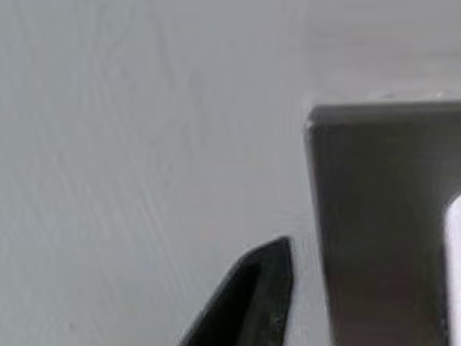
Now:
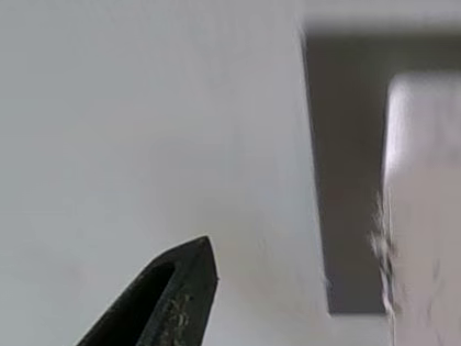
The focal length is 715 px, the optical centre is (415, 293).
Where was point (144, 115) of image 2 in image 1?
[77, 237]
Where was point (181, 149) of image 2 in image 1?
[134, 282]
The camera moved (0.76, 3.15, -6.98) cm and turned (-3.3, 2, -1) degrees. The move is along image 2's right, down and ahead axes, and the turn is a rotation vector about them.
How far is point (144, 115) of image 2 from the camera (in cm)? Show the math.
Match in image 1: (77, 237)
Lens distortion: small
Corrected for the turn = (77, 237) rotated by (3.3, -2, 1) degrees = (45, 188)
Shift in x = 45 - 144 = -99 px
Pixels from centre = 45 - 415 = -370 px
Depth = (focal length × move right - pixels from centre × move ahead) / shift = (715 × 0.76 - (-370) × (-6.98)) / (-99) = (543.4 - 2582.6) / (-99) = -2039.2 / (-99) = 20.6 cm
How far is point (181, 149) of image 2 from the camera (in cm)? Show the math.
Match in image 1: (134, 282)
Lens distortion: small
Corrected for the turn = (134, 282) rotated by (3.3, -2, 1) degrees = (105, 235)
Shift in y = 235 - 149 = 86 px
Pixels from centre = 235 - 293 = -58 px
Depth = (focal length × move down - pixels from centre × move ahead) / shift = (715 × 3.15 - (-58) × (-6.98)) / 86 = (2252.25 - 404.84) / 86 = 1847.41 / 86 = 21.5 cm
